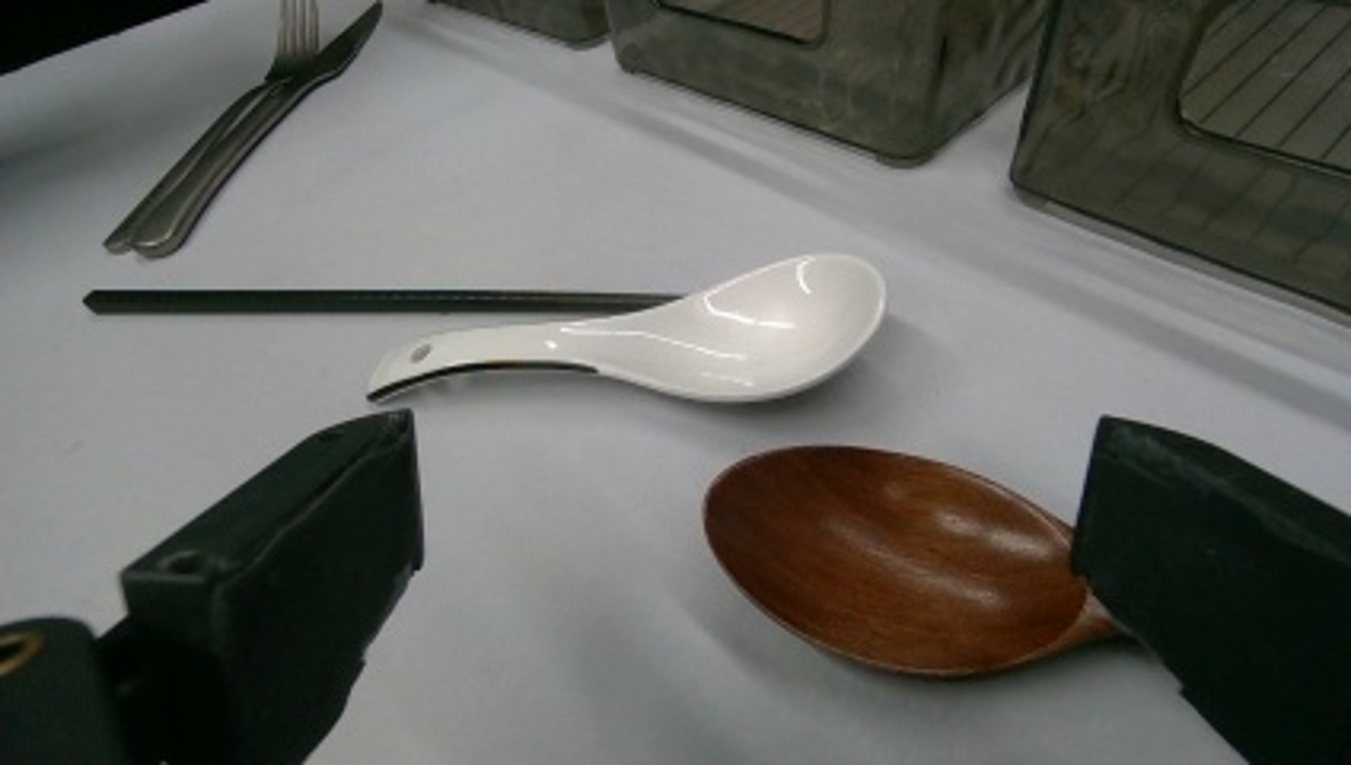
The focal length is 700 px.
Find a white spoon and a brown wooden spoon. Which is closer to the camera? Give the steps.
White spoon: at (747, 342), depth: about 16.2 cm
Brown wooden spoon: at (896, 559), depth: about 12.2 cm
Depths: 12.2 < 16.2
Closer: brown wooden spoon
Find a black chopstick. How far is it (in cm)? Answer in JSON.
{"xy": [109, 301], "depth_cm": 23.3}
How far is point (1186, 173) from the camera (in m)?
0.160
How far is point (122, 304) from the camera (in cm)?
23.2
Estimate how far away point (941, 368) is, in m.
0.160
